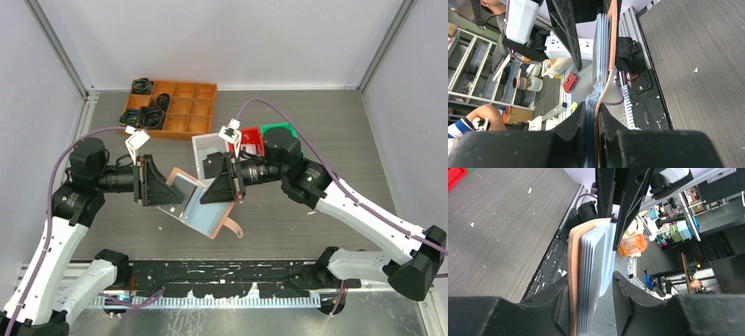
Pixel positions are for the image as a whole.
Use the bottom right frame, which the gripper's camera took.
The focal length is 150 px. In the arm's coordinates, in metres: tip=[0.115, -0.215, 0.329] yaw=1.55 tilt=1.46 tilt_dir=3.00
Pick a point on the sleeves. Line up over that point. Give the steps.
Sleeves: pixel (595, 258)
Spot straight below the gripper: (489, 309)
Offset right in the picture: about -0.032 m, ignoring height (the point only appears right of the landing spot because of the viewpoint)
Offset up in the picture: about -0.010 m, ignoring height (the point only appears above the landing spot because of the viewpoint)
Picture right, in the arm's axes = (cos(yaw), sin(yaw)) = (cos(1.55), sin(1.55)) = (0.021, 1.000)
Picture up, in the arm's axes = (-sin(yaw), cos(yaw)) = (-1.000, 0.021)
Move = offset right * picture right + offset up * picture up = -0.032 * (0.021, 1.000) + (-0.010) * (-1.000, 0.021) = (0.009, -0.032) m
Target = tip + move = (0.115, -0.215) + (0.009, -0.032) = (0.124, -0.247) m
Distance to move = sqrt(0.009^2 + (-0.032)^2) = 0.033 m
Lined up already (within 0.02 m)? 0.033 >= 0.02, so no
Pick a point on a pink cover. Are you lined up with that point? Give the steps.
Pink cover: pixel (573, 273)
Spot straight below the gripper: (489, 309)
Offset right in the picture: about -0.043 m, ignoring height (the point only appears right of the landing spot because of the viewpoint)
Offset up in the picture: about -0.022 m, ignoring height (the point only appears above the landing spot because of the viewpoint)
Picture right, in the arm's axes = (cos(yaw), sin(yaw)) = (cos(1.55), sin(1.55)) = (0.021, 1.000)
Picture up, in the arm's axes = (-sin(yaw), cos(yaw)) = (-1.000, 0.021)
Move = offset right * picture right + offset up * picture up = -0.043 * (0.021, 1.000) + (-0.022) * (-1.000, 0.021) = (0.021, -0.043) m
Target = tip + move = (0.115, -0.215) + (0.021, -0.043) = (0.136, -0.258) m
Distance to move = sqrt(0.021^2 + (-0.043)^2) = 0.048 m
Lined up (within 0.02 m)? 0.048 >= 0.02, so no
